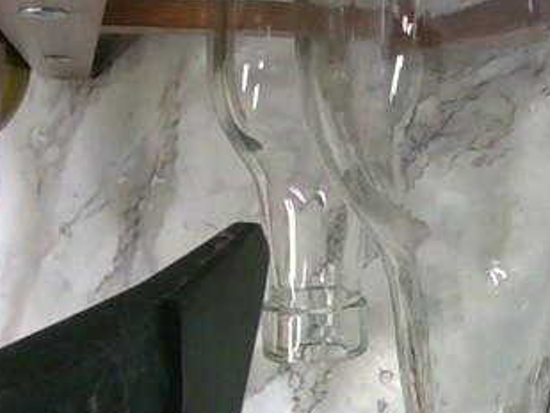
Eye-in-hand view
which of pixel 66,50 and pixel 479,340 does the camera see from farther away Pixel 66,50
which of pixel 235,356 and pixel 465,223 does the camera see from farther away Pixel 235,356
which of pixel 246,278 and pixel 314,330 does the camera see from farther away Pixel 314,330
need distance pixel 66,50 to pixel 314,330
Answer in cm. About 9.9 centimetres
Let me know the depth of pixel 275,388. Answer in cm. About 32.2 centimetres
